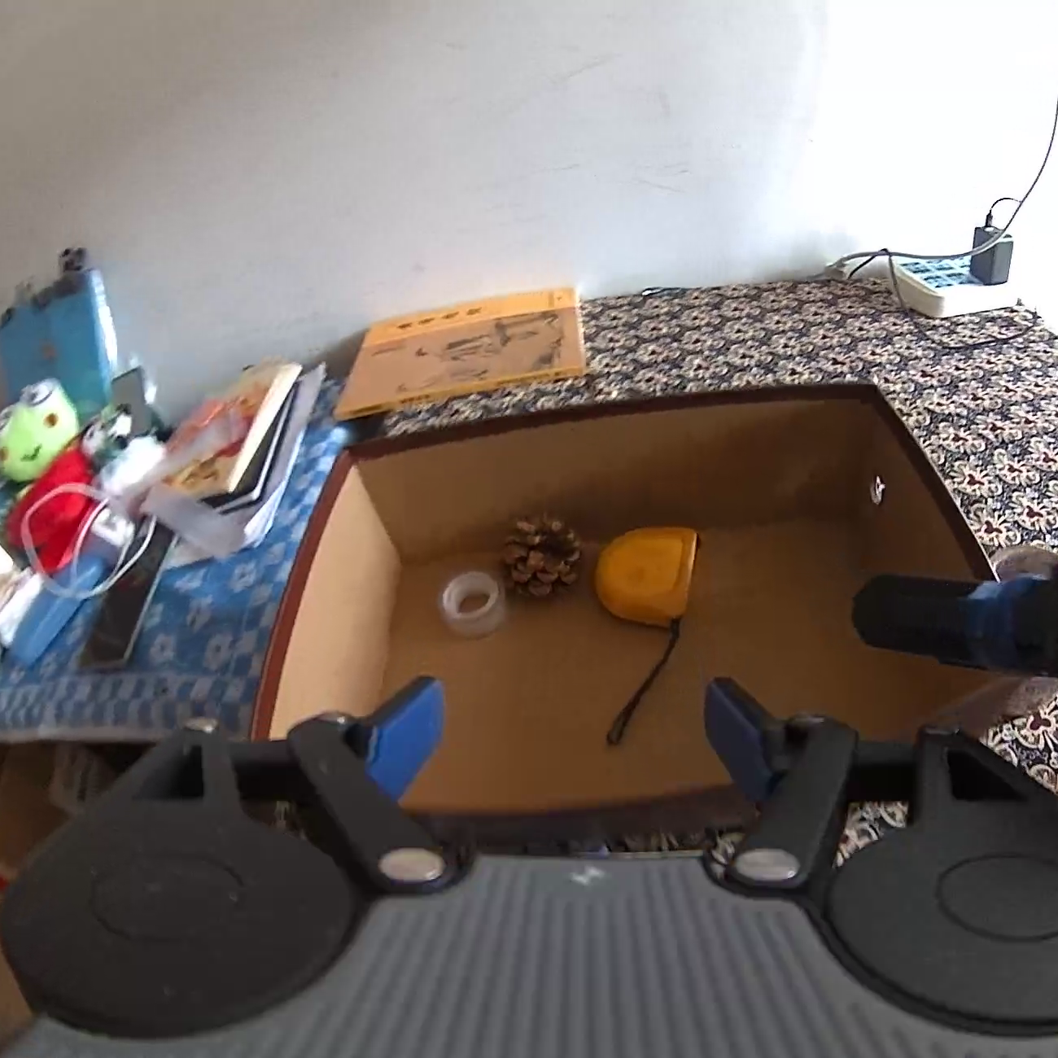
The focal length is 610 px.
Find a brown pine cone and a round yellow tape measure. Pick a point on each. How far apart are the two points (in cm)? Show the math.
Brown pine cone: at (539, 556), depth ~ 35.0 cm
Round yellow tape measure: at (645, 574), depth ~ 34.5 cm
Offset across the image ~ 6.1 cm
Depth offset = 35.0 - 34.5 = 0.5 cm
Distance = sqrt(offset across the image**2 + depth offset**2) = sqrt(6.1**2 + 0.5**2) = 6.1 cm
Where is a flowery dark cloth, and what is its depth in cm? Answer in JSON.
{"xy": [1044, 424], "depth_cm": 42.1}
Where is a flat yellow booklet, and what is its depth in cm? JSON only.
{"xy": [467, 349], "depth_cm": 58.3}
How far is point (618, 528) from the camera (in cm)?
38.3
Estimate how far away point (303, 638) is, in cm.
26.4
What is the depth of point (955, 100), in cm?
45.6
